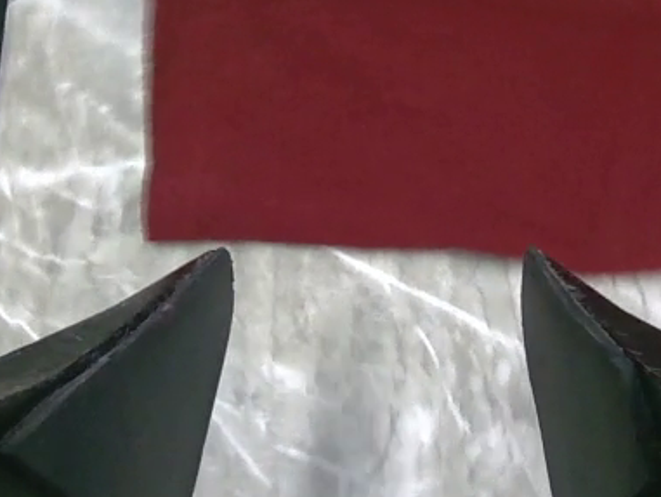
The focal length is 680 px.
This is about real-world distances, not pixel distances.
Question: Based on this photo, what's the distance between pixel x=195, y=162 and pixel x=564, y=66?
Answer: Straight line: 14.7 cm.

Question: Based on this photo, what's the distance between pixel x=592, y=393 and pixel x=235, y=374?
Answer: Straight line: 19.4 cm.

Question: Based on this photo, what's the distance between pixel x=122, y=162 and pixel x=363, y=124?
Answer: Straight line: 9.2 cm.

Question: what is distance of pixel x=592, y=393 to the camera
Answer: I'd say 9.3 cm.

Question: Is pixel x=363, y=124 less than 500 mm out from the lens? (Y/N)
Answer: Y

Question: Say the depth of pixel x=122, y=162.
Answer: It's 26.4 cm away.

